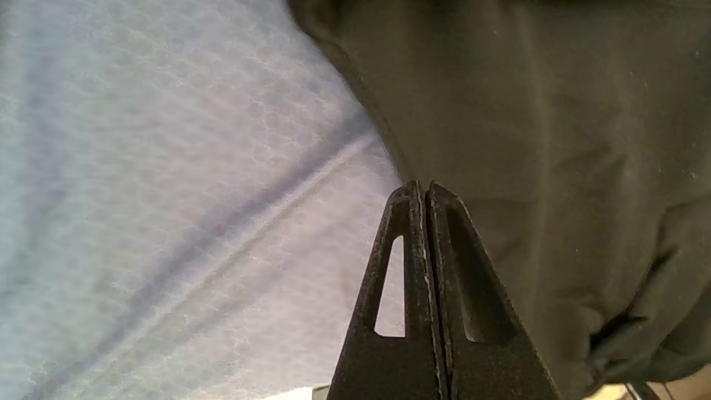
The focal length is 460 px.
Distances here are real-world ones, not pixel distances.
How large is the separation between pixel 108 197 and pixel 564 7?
8.26 inches

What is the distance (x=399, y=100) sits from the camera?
18.7cm

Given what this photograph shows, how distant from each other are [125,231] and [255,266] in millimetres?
54

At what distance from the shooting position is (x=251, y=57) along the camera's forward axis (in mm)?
188

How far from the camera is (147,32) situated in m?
0.18

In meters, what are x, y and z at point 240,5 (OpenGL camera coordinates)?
(-0.044, 0.076, -0.183)

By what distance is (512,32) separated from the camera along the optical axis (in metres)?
0.19

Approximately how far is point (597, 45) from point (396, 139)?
0.359 ft

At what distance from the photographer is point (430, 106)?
192 mm

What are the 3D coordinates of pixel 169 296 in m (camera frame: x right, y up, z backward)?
(-0.079, -0.041, -0.199)

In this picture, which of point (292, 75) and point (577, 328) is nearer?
point (292, 75)

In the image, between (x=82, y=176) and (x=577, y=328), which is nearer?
(x=82, y=176)

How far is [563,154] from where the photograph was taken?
0.718ft

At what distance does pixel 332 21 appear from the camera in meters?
0.17

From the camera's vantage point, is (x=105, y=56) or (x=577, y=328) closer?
(x=105, y=56)

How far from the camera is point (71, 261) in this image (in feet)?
0.61

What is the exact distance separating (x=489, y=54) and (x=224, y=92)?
0.11 m

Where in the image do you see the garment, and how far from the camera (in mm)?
(601, 131), 219 mm
